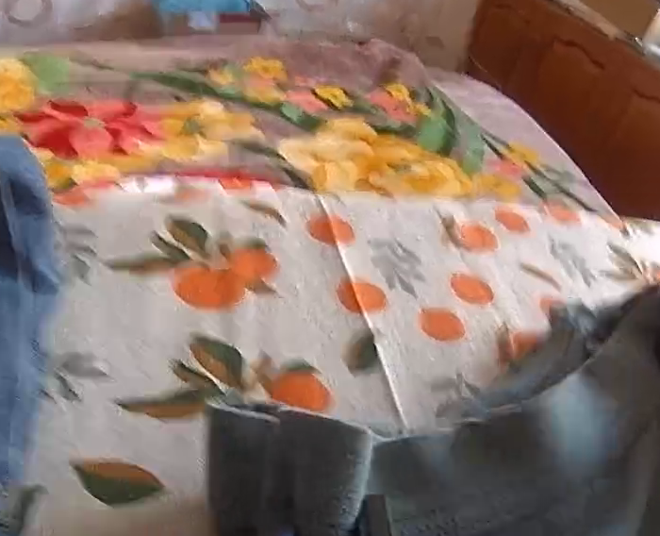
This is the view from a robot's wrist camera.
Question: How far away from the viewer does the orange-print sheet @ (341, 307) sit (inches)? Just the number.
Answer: 8.8

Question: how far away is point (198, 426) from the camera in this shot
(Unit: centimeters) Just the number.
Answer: 16.7

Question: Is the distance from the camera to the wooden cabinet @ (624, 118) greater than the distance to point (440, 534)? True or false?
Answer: True.

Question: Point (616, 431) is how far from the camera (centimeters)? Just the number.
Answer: 16.6

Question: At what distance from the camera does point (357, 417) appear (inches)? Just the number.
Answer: 7.2

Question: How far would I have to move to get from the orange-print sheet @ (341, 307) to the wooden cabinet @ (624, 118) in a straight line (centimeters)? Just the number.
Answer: 161.3

